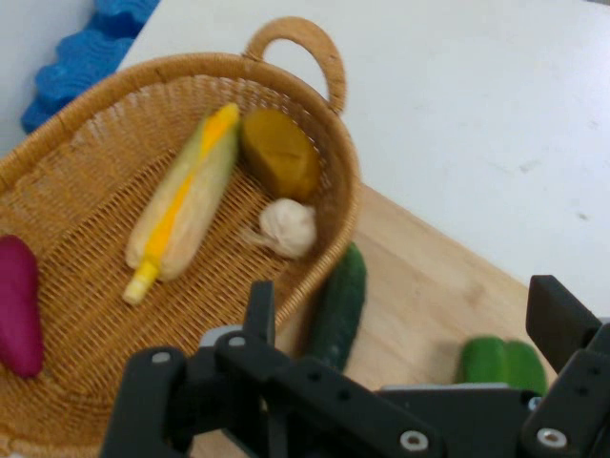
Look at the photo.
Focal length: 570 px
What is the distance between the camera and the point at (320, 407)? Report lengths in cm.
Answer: 10.4cm, roughly.
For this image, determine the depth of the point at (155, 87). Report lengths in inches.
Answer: Close to 21.1in.
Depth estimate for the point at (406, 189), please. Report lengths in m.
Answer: About 0.565m from the camera.
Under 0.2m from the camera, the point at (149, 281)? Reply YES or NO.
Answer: NO.
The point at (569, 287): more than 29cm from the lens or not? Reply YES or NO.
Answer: YES.
